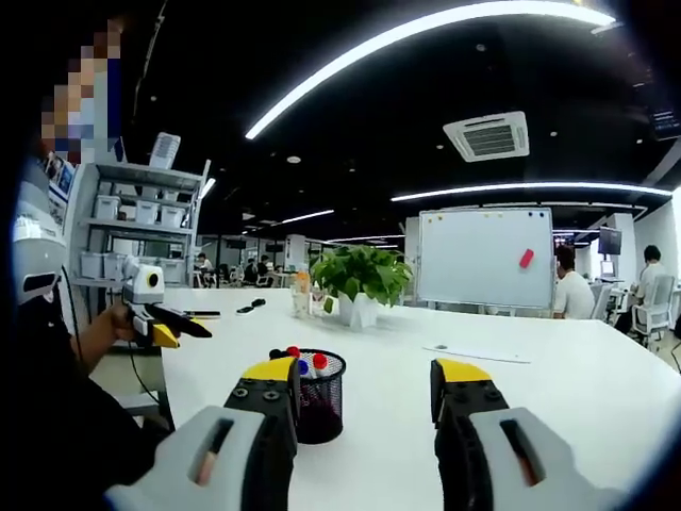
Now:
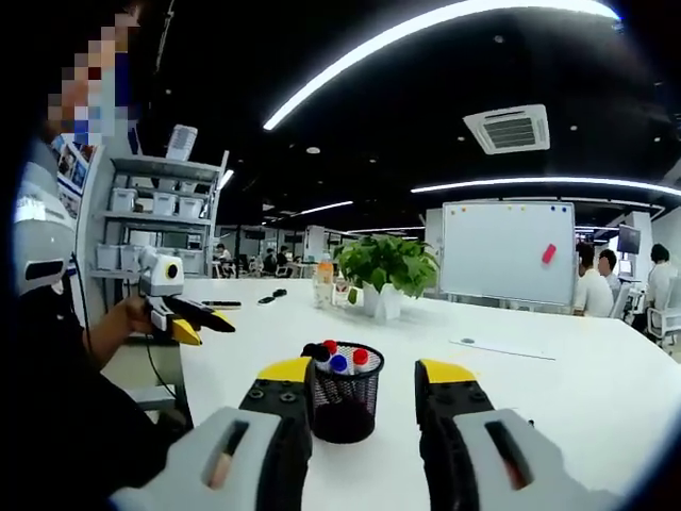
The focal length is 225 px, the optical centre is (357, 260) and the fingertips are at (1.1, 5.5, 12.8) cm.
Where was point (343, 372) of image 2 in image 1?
[305, 375]
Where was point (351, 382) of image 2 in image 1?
[315, 386]
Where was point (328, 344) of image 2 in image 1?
[291, 350]
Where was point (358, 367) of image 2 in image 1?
[318, 371]
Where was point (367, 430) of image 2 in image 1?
[336, 431]
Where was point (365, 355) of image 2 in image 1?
[324, 360]
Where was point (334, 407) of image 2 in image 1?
[304, 409]
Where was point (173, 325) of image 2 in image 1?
[154, 329]
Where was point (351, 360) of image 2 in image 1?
[312, 364]
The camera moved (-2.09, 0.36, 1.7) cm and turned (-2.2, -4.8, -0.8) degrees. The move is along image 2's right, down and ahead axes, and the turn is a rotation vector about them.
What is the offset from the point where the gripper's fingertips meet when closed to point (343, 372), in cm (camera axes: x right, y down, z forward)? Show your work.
Same point in image 1: (305, 375)
Lens distortion: too large to triangulate
Estimated depth ≈ 18.3 cm
Right of the camera ≈ -1.2 cm
Down from the camera ≈ 10.0 cm
Offset = (right, down, depth) − fingertips = (-1.2, 10.0, 18.3) − (1.1, 5.5, 12.8) = (-2.3, 4.5, 5.5) cm
Is that point where the fingertips would close? no
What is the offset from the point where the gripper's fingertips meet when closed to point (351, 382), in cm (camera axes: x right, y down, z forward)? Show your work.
Same point in image 1: (315, 386)
Lens distortion: too large to triangulate
Estimated depth ≈ 18.4 cm
Right of the camera ≈ -0.5 cm
Down from the camera ≈ 11.2 cm
Offset = (right, down, depth) − fingertips = (-0.5, 11.2, 18.4) − (1.1, 5.5, 12.8) = (-1.6, 5.7, 5.6) cm
Is that point where the fingertips would close? no
